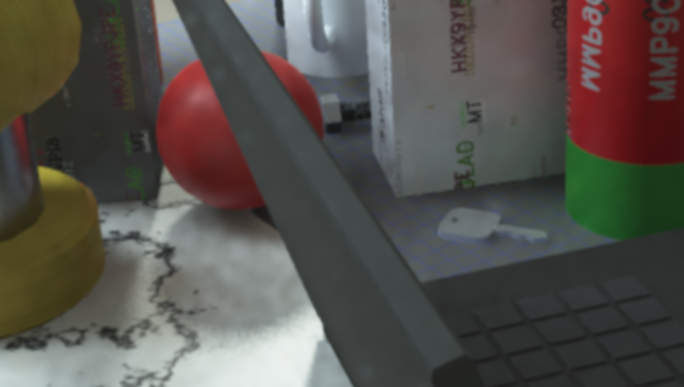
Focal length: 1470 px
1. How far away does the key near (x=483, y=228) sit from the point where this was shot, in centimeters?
68.5 cm
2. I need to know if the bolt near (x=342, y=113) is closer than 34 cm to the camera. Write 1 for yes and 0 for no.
0
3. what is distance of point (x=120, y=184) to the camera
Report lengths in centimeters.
73.3 cm
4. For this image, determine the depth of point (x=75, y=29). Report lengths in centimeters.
64.8 cm
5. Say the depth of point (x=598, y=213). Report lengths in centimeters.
67.6 cm
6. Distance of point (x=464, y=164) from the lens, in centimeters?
72.3 cm
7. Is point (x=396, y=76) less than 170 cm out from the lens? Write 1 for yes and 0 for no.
1
